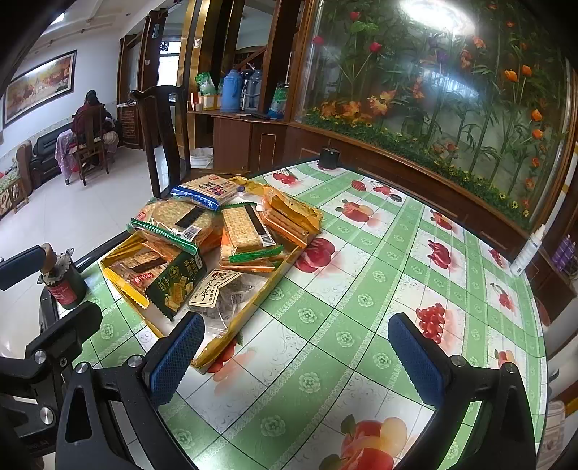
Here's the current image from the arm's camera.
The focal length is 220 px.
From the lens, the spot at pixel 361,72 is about 958 mm away.
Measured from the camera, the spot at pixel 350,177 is 607 mm away.
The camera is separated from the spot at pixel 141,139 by 2663 mm.
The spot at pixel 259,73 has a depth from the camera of 1252 mm.
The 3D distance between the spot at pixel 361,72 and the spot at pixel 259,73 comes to 761 mm.
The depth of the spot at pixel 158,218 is 212 mm.
